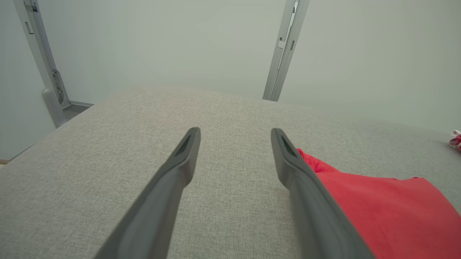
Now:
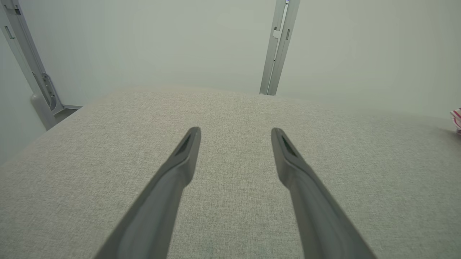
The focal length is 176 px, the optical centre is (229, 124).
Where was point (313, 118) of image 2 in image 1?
[314, 123]
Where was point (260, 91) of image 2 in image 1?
[263, 97]
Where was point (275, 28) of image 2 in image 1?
[280, 39]
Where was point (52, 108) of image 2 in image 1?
[60, 103]
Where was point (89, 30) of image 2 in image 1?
[103, 30]
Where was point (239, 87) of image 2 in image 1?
[243, 92]
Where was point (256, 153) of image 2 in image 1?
[264, 151]
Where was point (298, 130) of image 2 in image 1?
[301, 133]
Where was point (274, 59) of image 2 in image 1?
[278, 68]
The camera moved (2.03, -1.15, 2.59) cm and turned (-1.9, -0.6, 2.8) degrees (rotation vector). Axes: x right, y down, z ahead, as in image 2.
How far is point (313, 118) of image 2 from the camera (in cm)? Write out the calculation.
Same point in image 1: (314, 123)
Lens distortion: small
Corrected for the turn = (314, 123) rotated by (1.9, 0.6, -2.8) degrees = (316, 113)
Parallax in y = 113 - 118 = -5 px, too small to triangulate
Depth ≈ 35.7 cm
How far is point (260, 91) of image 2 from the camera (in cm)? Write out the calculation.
Same point in image 1: (263, 97)
Lens distortion: small
Corrected for the turn = (263, 97) rotated by (1.9, 0.6, -2.8) degrees = (264, 89)
Parallax in x = 264 - 260 = 4 px, too small to triangulate
Depth ≈ 76.6 cm
